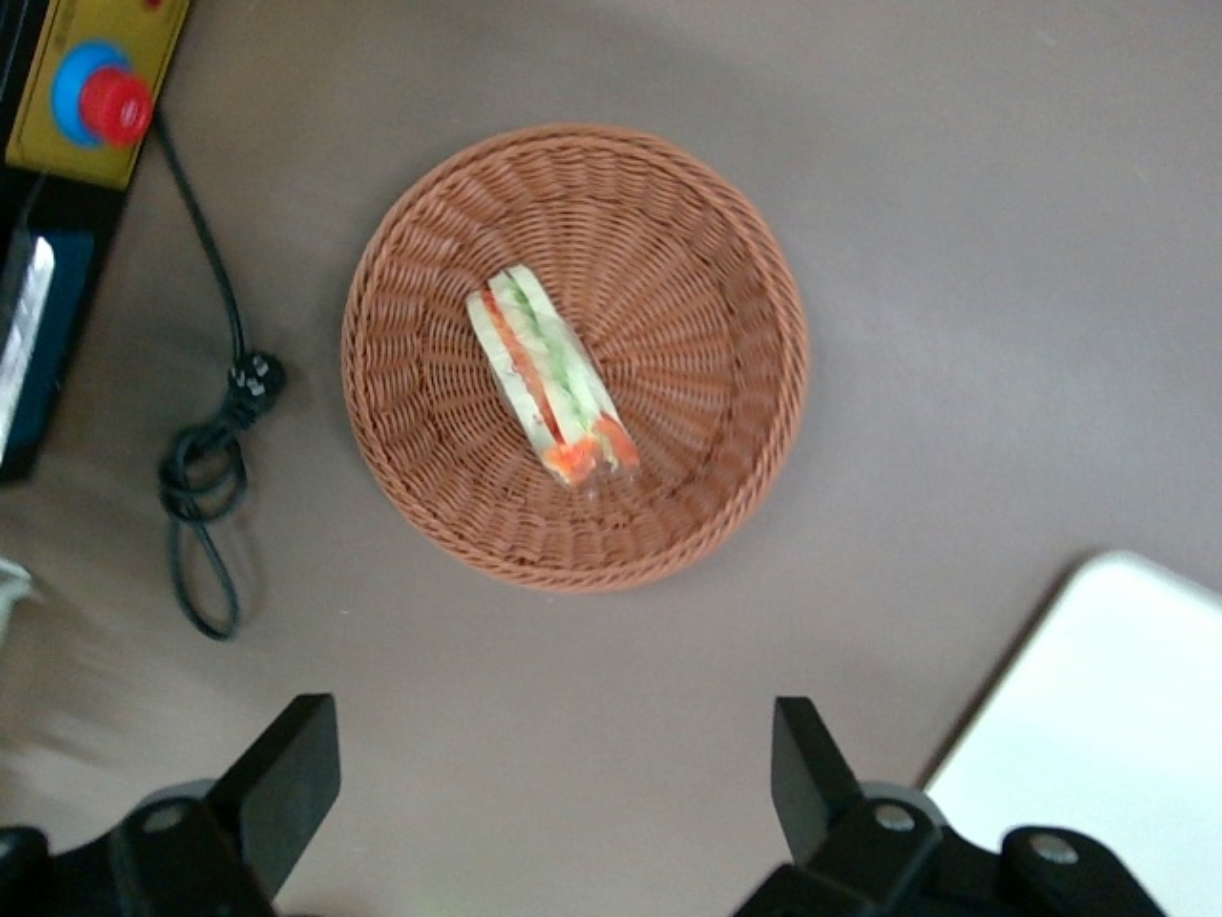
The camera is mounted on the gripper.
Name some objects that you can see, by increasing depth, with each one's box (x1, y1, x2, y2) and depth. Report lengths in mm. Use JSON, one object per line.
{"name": "wrapped sandwich", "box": [466, 266, 640, 487], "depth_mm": 429}
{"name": "brown wicker basket", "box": [344, 124, 808, 590], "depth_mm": 496}
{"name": "black power cable", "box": [153, 111, 286, 640], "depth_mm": 538}

